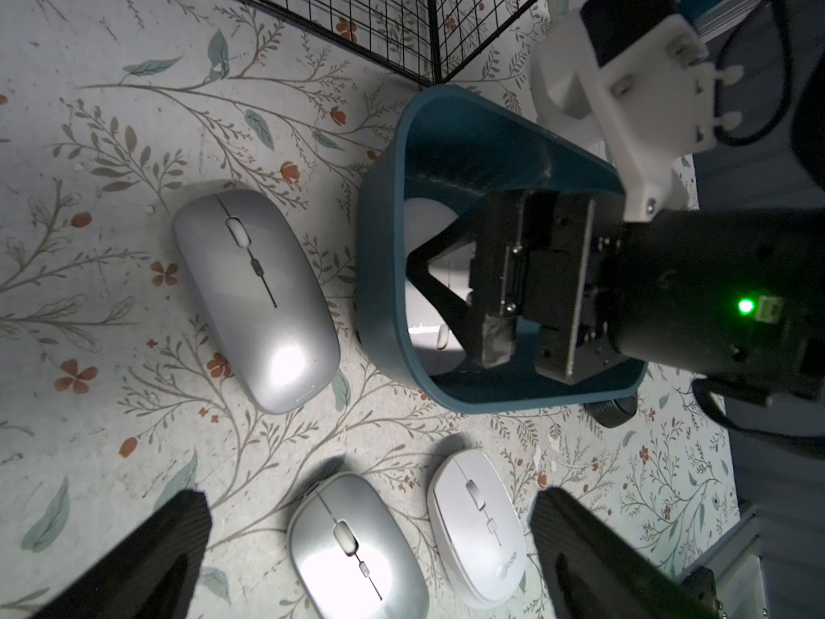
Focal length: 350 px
The silver mouse is roughly 5.6 cm across.
